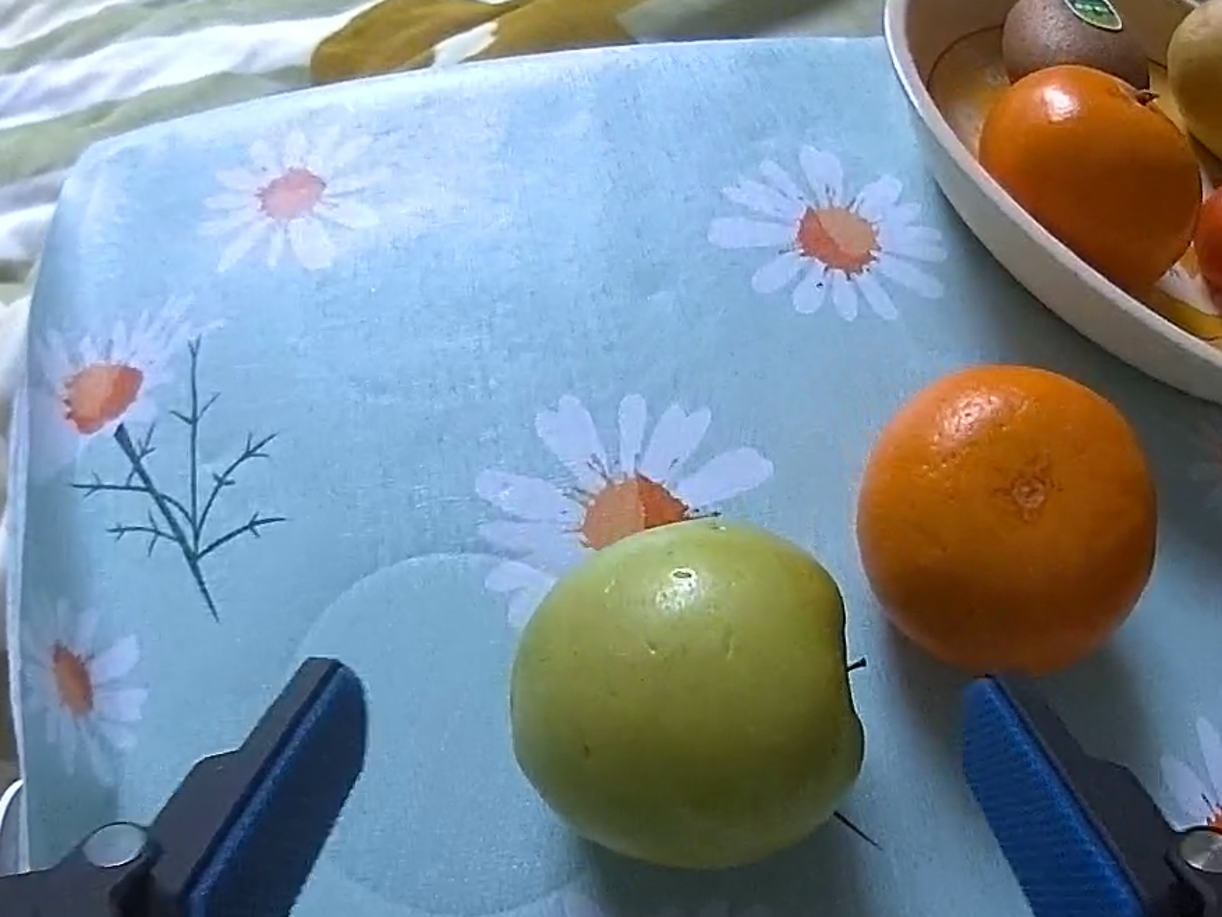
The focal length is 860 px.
Does the green apple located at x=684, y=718 measure wider than 12 centimetres?
Options: Yes | No
No
What 3D move in camera directions (left/right, up/down, forward/back) takes the green apple located at x=684, y=718 to the position of the orange located at x=1009, y=516?
Options: left: 5.3 centimetres, then down: 2.3 centimetres, then forward: 2.4 centimetres | left: 5.3 centimetres, then up: 2.3 centimetres, then forward: 2.4 centimetres | right: 5.3 centimetres, then down: 2.3 centimetres, then forward: 2.4 centimetres | right: 5.3 centimetres, then up: 2.3 centimetres, then forward: 2.4 centimetres
right: 5.3 centimetres, then up: 2.3 centimetres, then forward: 2.4 centimetres
